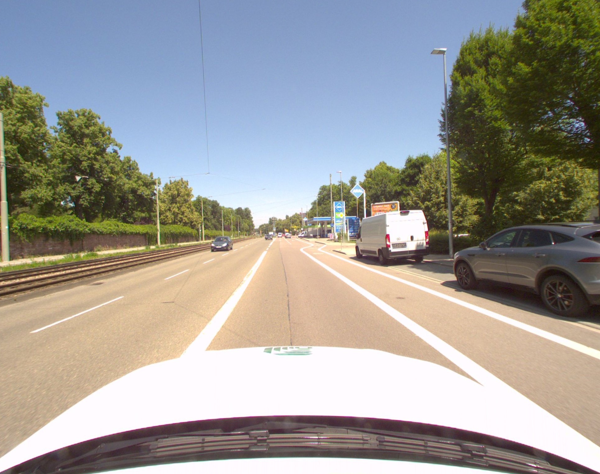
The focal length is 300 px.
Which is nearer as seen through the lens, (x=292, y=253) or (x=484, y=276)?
(x=484, y=276)

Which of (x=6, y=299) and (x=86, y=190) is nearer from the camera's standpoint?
(x=6, y=299)

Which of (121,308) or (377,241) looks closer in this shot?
(121,308)

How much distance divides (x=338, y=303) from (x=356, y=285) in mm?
2348

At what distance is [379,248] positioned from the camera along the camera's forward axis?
50.4ft

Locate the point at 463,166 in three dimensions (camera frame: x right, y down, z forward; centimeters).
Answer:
(855, -369, 1626)

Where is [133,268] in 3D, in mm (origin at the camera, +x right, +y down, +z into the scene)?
(-8345, 1574, 14538)

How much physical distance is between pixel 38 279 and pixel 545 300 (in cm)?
1617

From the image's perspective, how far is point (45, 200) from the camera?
24.2 m

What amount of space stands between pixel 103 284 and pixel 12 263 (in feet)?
45.7

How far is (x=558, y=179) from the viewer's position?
2561 centimetres

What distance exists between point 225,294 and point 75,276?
10025 mm

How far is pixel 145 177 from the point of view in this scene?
146ft

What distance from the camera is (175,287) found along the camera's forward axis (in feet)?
29.5

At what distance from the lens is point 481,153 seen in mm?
13254

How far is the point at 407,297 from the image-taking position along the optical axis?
23.0ft

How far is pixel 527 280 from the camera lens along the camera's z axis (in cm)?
632

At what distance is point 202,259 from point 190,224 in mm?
57359

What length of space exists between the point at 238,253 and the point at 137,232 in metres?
23.5

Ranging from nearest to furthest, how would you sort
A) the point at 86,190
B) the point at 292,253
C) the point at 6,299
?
the point at 6,299 < the point at 292,253 < the point at 86,190

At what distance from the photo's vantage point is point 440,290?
790 centimetres

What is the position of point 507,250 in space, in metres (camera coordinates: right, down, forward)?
(4.43, 0.29, 6.71)

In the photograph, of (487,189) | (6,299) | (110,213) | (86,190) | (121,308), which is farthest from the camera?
(110,213)
